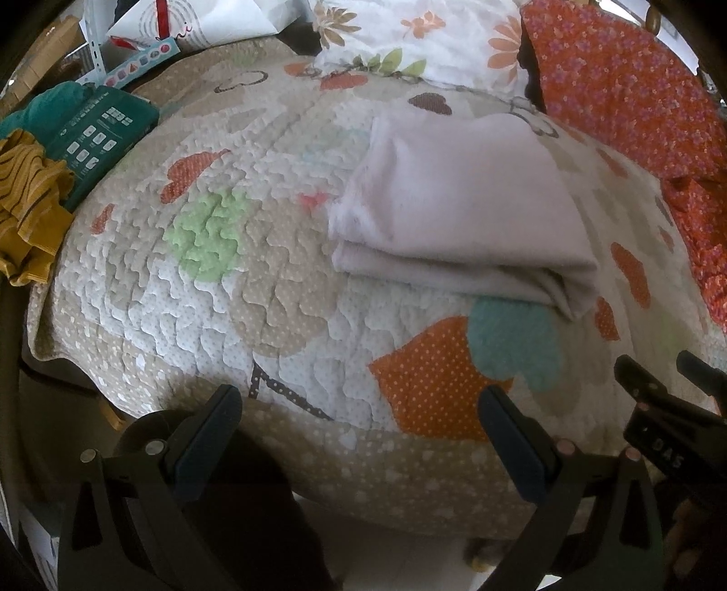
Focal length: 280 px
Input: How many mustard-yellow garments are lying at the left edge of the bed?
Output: One
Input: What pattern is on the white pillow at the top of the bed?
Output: Flowers and leaves
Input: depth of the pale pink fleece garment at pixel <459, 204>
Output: Roughly 17.9 cm.
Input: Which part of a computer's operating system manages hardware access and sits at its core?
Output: The kernel
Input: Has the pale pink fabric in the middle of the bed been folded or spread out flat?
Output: Folded
